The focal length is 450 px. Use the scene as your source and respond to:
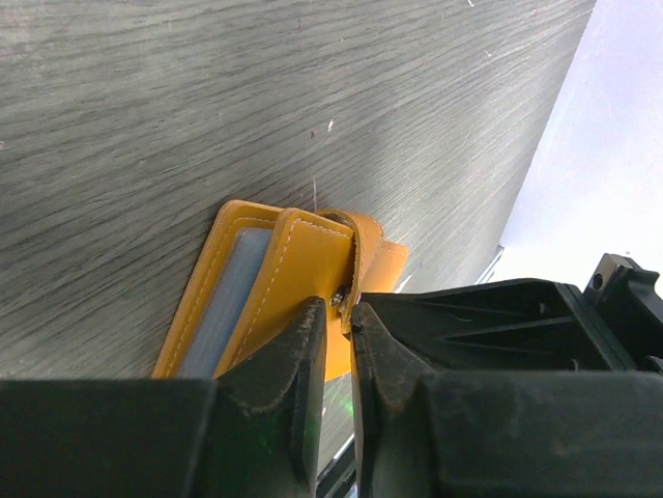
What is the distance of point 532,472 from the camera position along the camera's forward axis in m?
0.029

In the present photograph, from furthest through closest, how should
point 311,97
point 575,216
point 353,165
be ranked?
point 575,216
point 353,165
point 311,97

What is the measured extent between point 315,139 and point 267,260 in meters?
0.046

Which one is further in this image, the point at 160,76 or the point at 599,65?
the point at 599,65

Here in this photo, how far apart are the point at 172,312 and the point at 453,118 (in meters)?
0.172

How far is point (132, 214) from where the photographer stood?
9.9cm

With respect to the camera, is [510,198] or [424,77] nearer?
[424,77]

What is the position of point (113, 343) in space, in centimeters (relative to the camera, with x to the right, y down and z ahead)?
(-5.4, 2.4, 11.2)

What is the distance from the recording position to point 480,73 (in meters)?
0.232

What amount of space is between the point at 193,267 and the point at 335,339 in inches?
2.54

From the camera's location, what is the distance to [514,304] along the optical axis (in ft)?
0.557

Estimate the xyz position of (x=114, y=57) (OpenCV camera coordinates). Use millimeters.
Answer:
(-39, -34, 81)

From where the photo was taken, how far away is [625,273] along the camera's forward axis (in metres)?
0.149

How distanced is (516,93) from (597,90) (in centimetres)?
18.7

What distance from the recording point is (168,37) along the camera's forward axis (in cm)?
8.7

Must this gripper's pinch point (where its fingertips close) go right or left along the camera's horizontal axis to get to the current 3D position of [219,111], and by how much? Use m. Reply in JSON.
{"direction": "left", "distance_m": 0.028}

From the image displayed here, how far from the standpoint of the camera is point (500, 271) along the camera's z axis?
614mm

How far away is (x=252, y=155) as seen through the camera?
0.122 metres

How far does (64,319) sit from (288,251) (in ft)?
0.174

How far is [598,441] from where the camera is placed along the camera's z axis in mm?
30

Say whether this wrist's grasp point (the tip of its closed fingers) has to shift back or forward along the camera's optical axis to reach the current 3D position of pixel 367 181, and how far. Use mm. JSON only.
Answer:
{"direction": "forward", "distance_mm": 34}

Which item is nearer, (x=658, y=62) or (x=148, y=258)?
(x=148, y=258)

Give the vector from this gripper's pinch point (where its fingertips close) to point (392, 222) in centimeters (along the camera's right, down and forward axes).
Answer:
(3.0, -3.2, 7.8)

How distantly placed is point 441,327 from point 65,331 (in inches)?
4.61

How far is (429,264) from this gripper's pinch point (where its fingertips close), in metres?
0.188

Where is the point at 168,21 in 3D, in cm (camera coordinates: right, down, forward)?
(-3.1, -4.3, 8.6)

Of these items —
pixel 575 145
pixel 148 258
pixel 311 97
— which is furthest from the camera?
pixel 575 145
